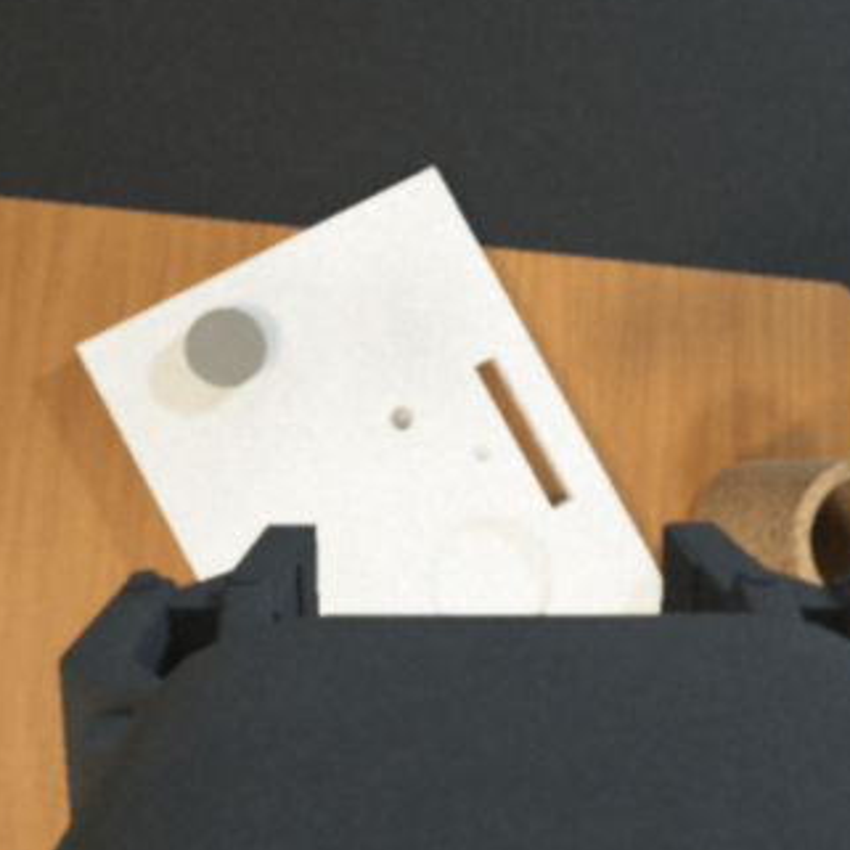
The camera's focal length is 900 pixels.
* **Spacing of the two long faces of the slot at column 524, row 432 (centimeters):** 1.0
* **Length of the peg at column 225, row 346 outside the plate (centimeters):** 0.7
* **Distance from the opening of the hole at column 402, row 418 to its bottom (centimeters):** 0.7
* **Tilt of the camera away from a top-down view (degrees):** 8
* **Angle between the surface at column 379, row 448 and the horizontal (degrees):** 0
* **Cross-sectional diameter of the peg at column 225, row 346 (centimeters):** 2.7
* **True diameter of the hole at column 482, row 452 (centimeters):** 0.7
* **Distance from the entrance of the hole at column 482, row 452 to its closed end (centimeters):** 0.3
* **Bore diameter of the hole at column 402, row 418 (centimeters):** 0.9
